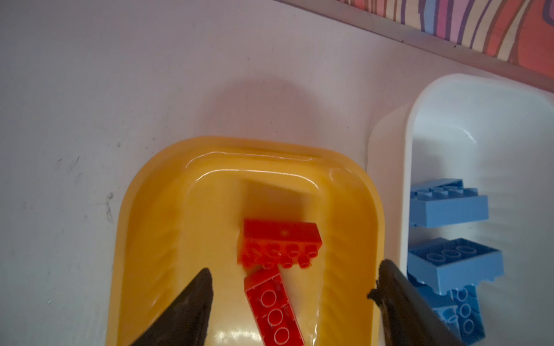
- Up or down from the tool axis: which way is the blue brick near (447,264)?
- Down
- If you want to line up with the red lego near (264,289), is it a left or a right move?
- Left
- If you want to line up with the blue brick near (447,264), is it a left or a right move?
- Right
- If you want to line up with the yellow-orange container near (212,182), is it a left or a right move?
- Left
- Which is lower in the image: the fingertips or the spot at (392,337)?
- The spot at (392,337)
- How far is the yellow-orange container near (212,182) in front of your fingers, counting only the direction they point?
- About 9.1 cm
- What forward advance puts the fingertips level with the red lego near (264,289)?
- About 3.9 cm
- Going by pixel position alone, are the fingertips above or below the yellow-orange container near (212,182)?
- Below
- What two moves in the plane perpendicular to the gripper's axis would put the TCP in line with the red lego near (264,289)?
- Left by 1.0 cm / down by 6.4 cm
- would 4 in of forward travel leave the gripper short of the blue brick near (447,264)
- No
